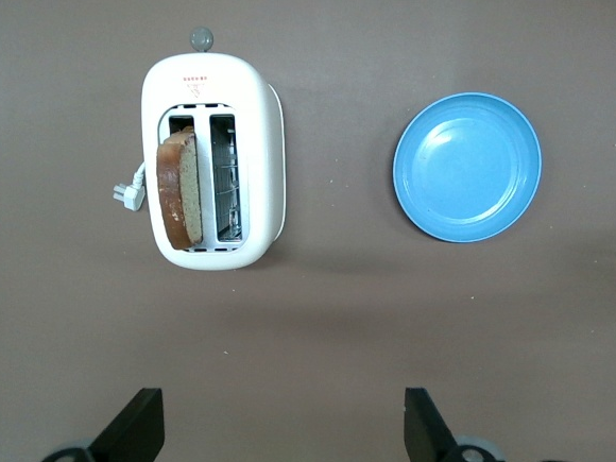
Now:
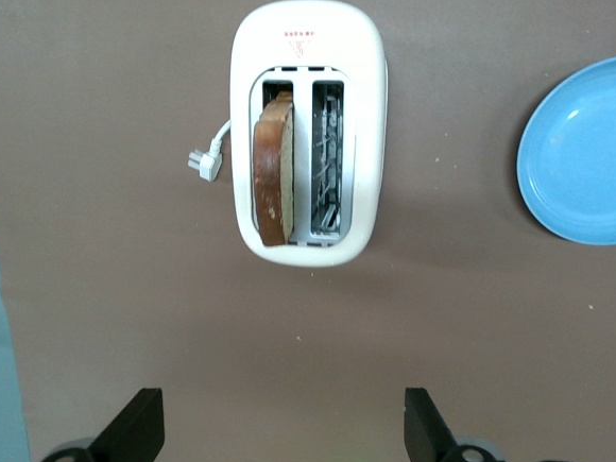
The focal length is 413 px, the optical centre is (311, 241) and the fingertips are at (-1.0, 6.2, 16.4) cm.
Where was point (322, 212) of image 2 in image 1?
[234, 229]
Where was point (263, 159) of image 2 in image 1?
[165, 172]
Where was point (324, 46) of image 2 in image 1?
[216, 87]
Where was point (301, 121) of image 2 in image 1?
[202, 147]
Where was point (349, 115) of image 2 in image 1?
[240, 140]
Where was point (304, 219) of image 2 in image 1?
[210, 228]
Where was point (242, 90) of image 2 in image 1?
[151, 124]
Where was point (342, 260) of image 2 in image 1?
[246, 261]
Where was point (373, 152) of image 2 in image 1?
[263, 169]
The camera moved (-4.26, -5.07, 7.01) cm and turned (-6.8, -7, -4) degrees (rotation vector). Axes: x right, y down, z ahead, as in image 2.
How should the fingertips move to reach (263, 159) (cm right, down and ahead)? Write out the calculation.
Same point in image 1: (165, 172)
Lens distortion: small
With the camera's turn undone = (165, 172) rotated by (6.8, 7, 4) degrees = (223, 115)
Parallax in y = 115 - 159 = -44 px
Pixels from centre = 115 - 241 = -126 px
Depth = (focal length * move down - pixels from centre * move ahead) / parallax = (413 * (-5.07) - (-126) * 7.01) / (-44) = (-2093.91 - (-883.26)) / (-44) = -1210.65 / (-44) = 27.5 cm
Right of the camera = (x - centre x) * depth / focal length = (263 - 311) * 27.5 / 413 = -3.2 cm
Down from the camera = (y - centre y) * depth / focal length = (159 - 241) * 27.5 / 413 = -5.5 cm
From the fingertips = (right, down, depth) - fingertips = (-3.2, -5.5, 27.5) - (-1.0, 6.2, 16.4) = (-2.2, -11.7, 11.1) cm
Would closing now pinch that exact spot? no
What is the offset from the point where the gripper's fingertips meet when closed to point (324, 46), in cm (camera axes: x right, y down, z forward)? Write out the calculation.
Same point in image 1: (216, 87)
Lens distortion: small
With the camera's turn undone = (216, 87) rotated by (6.8, 7, 4) degrees = (277, 27)
Parallax in x = 277 - 324 = -47 px
Pixels from centre = 277 - 311 = -34 px
Depth = (focal length * move right - pixels from centre * move ahead) / parallax = (413 * (-4.26) - (-34) * 7.01) / (-47) = (-1759.38 - (-238.34)) / (-47) = -1521.04 / (-47) = 32.4 cm
Right of the camera ~ 1.0 cm
Down from the camera ~ -15.4 cm
From the fingertips = (right, down, depth) - fingertips = (1.0, -15.4, 32.4) - (-1.0, 6.2, 16.4) = (2.0, -21.6, 16.0) cm
Would closing now pinch that exact spot? no
